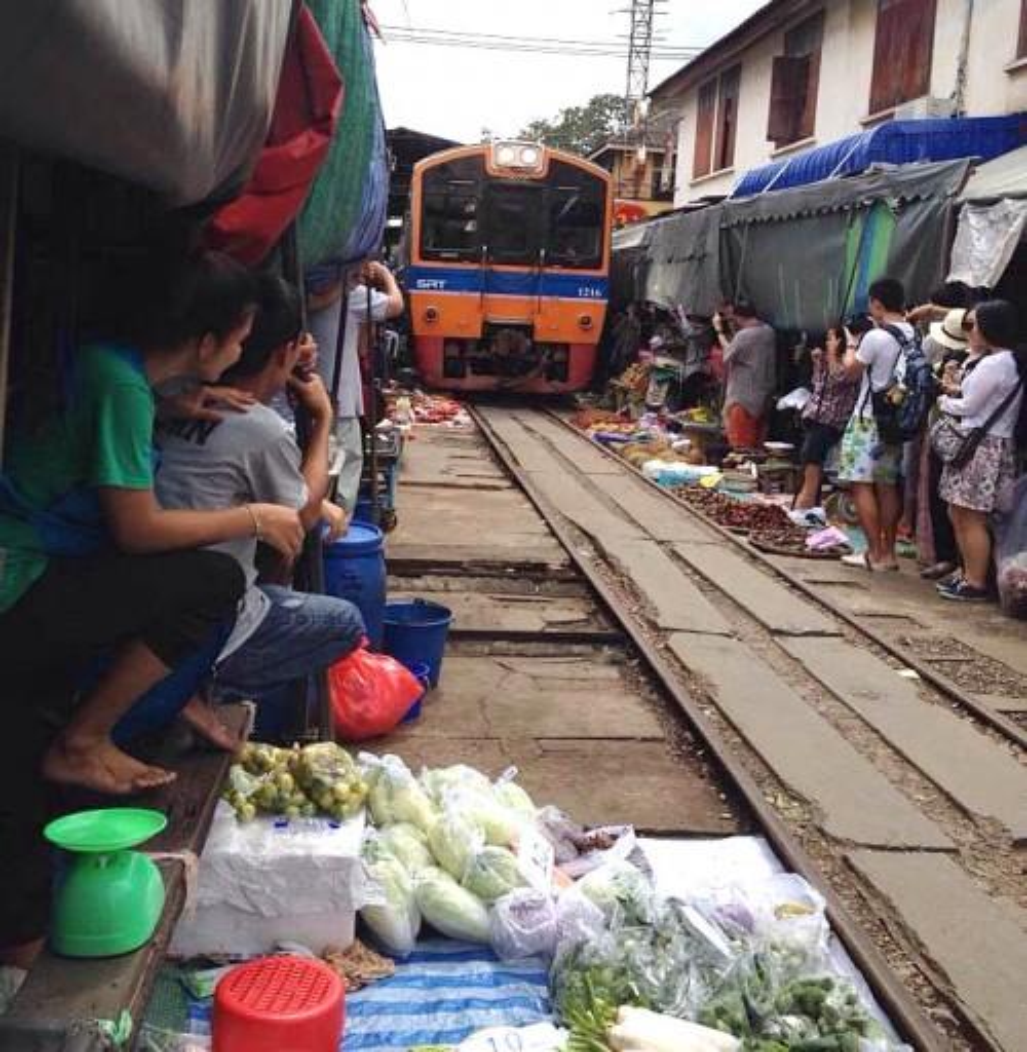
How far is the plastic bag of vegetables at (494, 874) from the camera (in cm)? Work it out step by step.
Endpoints: (463, 885), (516, 859)
Physical span ~ 17.1 cm
Span in pixels = sqrt((516 - 463)**2 + (885 - 859)**2) = 59 px
Focal length ~ 1200 px
Depth = focal length * physical span / span in pixels = 1200 * 17.1 / 59 = 347.8 cm
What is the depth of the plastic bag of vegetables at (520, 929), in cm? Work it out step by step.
Endpoints: (524, 888), (524, 960)
Physical span ~ 20.3 cm
Span in pixels = 960 - 888 = 72 px
Depth = focal length * physical span / span in pixels = 1200 * 20.3 / 72 = 338.3 cm
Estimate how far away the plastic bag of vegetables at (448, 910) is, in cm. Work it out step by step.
Endpoints: (414, 880), (490, 940)
Physical span ~ 27.3 cm
Span in pixels = sqrt((490 - 414)**2 + (940 - 880)**2) = 97 px
Depth = focal length * physical span / span in pixels = 1200 * 27.3 / 97 = 337.7 cm
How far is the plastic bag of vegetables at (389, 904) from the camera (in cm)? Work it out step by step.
Endpoints: (374, 836), (400, 957)
Physical span ~ 34.5 cm
Span in pixels = sqrt((400 - 374)**2 + (957 - 836)**2) = 124 px
Depth = focal length * physical span / span in pixels = 1200 * 34.5 / 124 = 333.9 cm
